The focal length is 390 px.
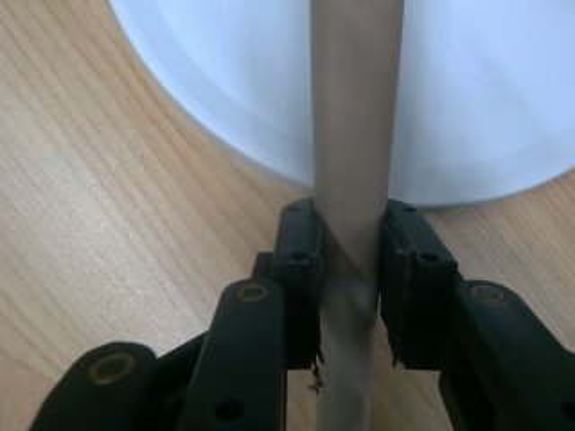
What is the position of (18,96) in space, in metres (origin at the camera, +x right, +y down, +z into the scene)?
(-0.088, -0.039, 0.132)

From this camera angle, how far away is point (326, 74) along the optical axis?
72 millimetres

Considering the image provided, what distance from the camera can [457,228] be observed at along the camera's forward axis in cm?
13.0

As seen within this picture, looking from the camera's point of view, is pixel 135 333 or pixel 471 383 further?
pixel 135 333

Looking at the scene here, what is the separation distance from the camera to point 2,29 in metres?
0.13

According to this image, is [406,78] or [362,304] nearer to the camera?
[362,304]

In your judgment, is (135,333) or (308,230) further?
(135,333)

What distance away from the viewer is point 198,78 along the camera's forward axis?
0.12 meters

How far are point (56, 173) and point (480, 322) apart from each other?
0.13 metres

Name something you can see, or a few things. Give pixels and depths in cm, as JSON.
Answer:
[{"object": "strip", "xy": [354, 117], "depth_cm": 7.5}]

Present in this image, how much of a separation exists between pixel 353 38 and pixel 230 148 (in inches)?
2.50

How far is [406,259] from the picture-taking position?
0.08 metres

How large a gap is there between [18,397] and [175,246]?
64 mm

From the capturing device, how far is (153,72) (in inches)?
4.82

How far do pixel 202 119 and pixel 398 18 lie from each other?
0.233ft

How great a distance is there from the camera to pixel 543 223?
131 millimetres

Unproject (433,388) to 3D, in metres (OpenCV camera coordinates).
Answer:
(0.048, 0.056, 0.124)

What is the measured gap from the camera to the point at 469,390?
0.07 meters
